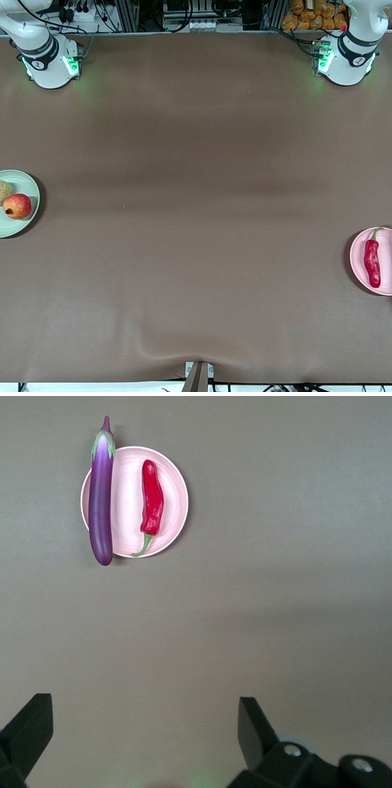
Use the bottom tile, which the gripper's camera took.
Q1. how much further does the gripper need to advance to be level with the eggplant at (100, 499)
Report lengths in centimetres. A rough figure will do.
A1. Approximately 39cm

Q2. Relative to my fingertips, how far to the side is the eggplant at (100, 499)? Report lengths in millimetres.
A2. Left by 101mm

